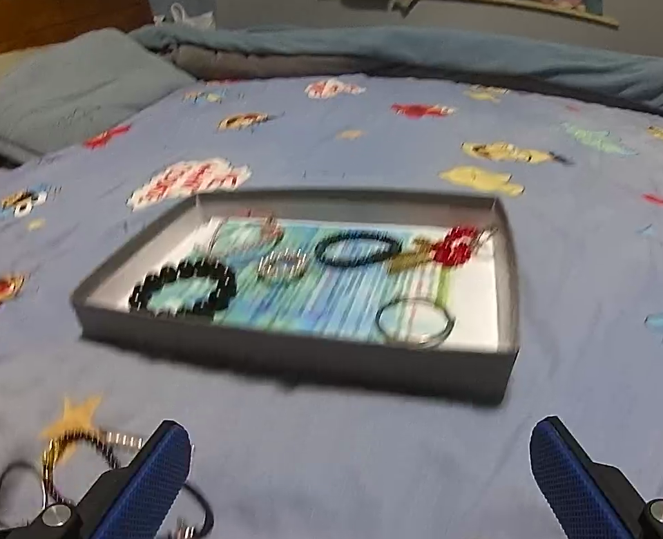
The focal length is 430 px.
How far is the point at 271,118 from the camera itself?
0.774 metres

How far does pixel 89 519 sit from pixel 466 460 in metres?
0.155

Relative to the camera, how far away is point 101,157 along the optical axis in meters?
0.662

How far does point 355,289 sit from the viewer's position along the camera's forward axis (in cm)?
29.6

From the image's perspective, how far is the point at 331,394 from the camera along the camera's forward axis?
0.212 m

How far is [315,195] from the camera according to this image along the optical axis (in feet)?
1.243

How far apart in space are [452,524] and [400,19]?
7.786ft

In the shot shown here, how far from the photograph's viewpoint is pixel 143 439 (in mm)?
200

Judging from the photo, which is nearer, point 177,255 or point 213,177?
point 177,255

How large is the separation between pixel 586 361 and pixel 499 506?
4.46 inches

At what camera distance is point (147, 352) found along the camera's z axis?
25.5 centimetres

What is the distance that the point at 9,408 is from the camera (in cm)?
21.9

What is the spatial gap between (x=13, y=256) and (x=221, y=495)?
17.00 inches

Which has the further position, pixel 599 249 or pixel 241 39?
pixel 241 39

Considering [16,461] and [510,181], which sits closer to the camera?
[16,461]

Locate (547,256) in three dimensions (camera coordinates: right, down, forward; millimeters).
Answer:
(173, -14, 311)

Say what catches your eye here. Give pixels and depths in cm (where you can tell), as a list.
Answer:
- grey tray (293,356): 21.8 cm
- dark blue bracelet (358,251)
- grey pillow (58,94): 83.5 cm
- gold chain (68,453)
- bed cover (362,443): 18.4 cm
- black bead bracelet (186,287)

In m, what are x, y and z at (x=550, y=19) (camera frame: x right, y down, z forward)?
(1.109, -1.343, 1.728)
